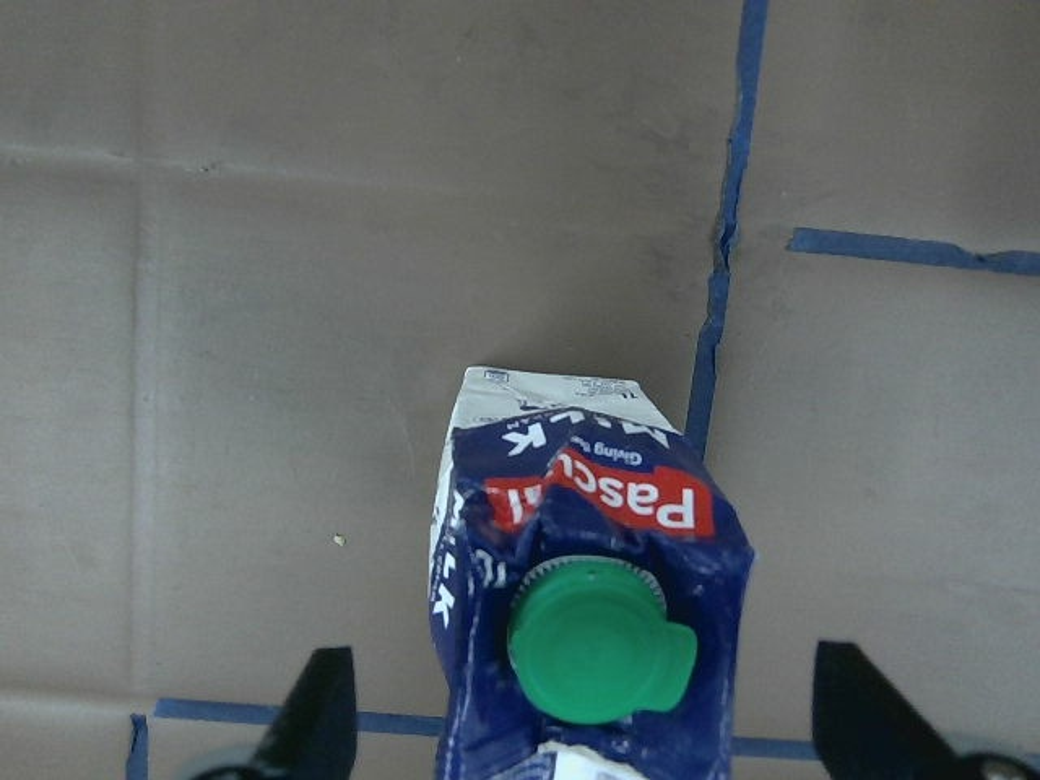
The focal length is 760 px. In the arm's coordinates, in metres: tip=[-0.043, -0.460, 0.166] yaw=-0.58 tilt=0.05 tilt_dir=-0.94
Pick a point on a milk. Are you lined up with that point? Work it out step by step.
Milk: at (577, 585)
Going straight down, the gripper lands at: (579, 664)
Error right in the picture ≈ -0.002 m
Error up in the picture ≈ 0.023 m
Picture right, in the arm's axes = (cos(yaw), sin(yaw)) = (cos(-0.58), sin(-0.58)) = (0.836, -0.548)
Picture up, in the arm's axes = (-sin(yaw), cos(yaw)) = (0.548, 0.836)
Move = error right × picture right + error up × picture up = -0.002 × (0.836, -0.548) + 0.023 × (0.548, 0.836) = (0.011, 0.020) m
Target = tip + move = (-0.043, -0.460) + (0.011, 0.020) = (-0.032, -0.440) m
Distance to move = √(0.011² + 0.020²) = 0.023 m
Lined up (within 0.02 m)? 0.023 ≥ 0.02, so no
